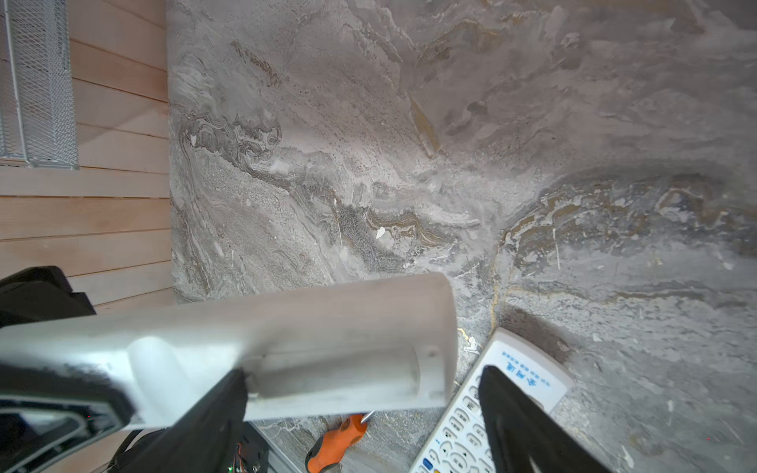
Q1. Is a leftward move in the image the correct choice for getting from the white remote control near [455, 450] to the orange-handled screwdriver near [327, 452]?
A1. Yes

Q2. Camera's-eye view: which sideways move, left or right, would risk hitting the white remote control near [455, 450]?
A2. Right

